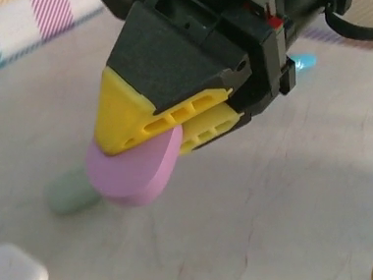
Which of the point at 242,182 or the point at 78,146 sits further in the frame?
the point at 78,146

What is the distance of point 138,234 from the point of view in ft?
1.150

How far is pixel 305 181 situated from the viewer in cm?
39.7

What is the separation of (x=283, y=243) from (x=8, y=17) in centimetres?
55.4

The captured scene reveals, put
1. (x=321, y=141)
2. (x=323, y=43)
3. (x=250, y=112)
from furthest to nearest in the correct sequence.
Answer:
(x=323, y=43) → (x=321, y=141) → (x=250, y=112)

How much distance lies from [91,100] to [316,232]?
327 millimetres

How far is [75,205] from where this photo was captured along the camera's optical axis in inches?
14.58

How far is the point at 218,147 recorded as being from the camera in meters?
0.439

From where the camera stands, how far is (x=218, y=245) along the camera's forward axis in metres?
0.340

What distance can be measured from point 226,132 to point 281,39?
0.069m

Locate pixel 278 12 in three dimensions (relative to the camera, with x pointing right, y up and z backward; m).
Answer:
(0.039, 0.053, -0.159)

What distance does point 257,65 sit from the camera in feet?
0.573

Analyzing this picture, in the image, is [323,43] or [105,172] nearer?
[105,172]

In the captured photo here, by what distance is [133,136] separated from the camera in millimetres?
176

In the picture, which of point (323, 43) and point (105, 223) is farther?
point (323, 43)

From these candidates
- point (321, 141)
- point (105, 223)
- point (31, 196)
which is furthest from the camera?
point (321, 141)

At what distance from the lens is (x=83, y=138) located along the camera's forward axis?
1.493 ft

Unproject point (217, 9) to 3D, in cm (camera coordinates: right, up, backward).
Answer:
(1.4, 5.8, -16.9)

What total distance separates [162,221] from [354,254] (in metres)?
0.167

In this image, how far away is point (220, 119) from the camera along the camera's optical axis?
0.198m

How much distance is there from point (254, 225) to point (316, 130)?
0.165 m

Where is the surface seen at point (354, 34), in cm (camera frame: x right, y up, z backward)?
(8.6, 5.4, -19.5)

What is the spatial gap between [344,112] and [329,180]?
0.126 meters
